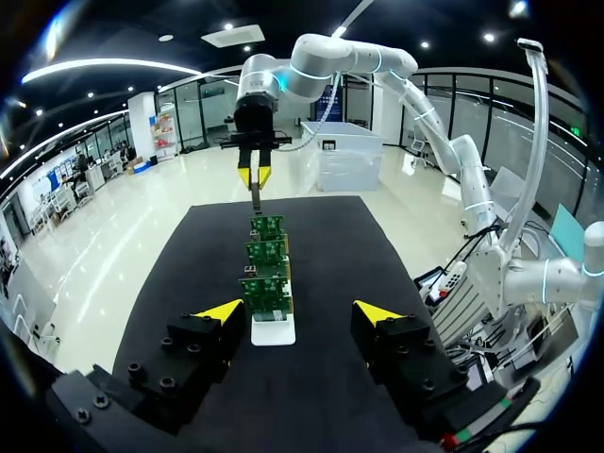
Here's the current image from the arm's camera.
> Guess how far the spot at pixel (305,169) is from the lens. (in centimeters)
About 291.9 cm from the camera.
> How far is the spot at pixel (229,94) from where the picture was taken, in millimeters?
Close to 4313 mm.
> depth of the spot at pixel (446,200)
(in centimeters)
The camera is 261.6 cm from the spot at pixel (446,200).
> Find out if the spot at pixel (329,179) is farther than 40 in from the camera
Yes
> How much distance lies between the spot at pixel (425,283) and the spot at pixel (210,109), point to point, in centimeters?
Roughly 606.5 cm in a straight line.
